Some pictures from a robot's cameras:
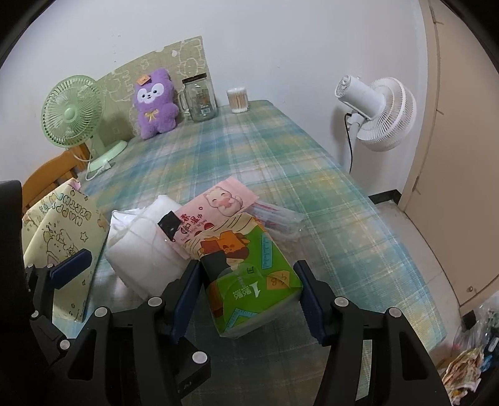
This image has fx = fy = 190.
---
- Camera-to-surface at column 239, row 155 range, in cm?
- 30.6 cm.
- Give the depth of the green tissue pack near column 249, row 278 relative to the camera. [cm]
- 10.2 cm.
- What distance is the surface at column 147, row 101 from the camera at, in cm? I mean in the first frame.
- 45.7 cm.
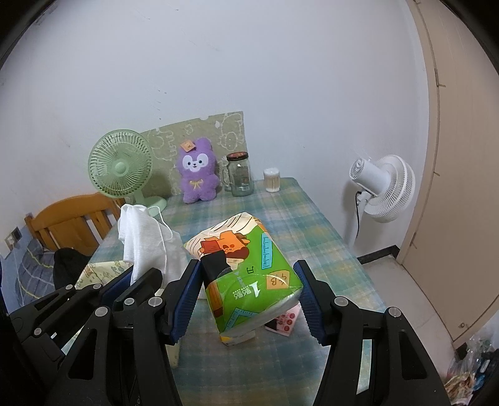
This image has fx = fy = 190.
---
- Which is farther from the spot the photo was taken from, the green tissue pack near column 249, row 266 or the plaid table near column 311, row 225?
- The plaid table.
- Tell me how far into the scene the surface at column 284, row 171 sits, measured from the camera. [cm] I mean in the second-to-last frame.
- 25.5 cm.
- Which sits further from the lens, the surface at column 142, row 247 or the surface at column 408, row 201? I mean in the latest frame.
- The surface at column 408, row 201.
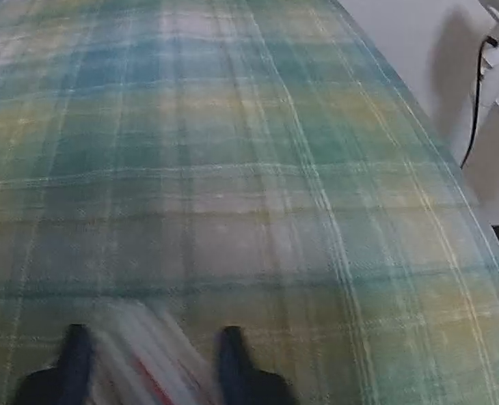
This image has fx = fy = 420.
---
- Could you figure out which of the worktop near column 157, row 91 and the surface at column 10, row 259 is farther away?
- The worktop near column 157, row 91.
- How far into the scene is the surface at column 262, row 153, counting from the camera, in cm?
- 19.4 cm.
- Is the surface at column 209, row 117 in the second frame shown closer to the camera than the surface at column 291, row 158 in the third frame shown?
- No.
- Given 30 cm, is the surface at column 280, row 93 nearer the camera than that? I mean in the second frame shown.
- No.
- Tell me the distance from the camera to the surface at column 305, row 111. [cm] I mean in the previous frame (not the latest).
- 63.5 cm.
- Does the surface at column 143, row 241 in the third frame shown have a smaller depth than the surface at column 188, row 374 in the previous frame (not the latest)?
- Yes.
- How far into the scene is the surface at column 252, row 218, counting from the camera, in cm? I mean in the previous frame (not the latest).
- 13.8 cm.
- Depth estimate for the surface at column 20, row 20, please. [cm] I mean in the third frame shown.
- 30.0 cm.
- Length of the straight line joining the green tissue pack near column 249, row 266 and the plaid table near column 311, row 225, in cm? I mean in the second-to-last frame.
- 39.2 cm.
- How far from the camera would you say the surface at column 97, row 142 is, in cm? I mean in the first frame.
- 47.1 cm.
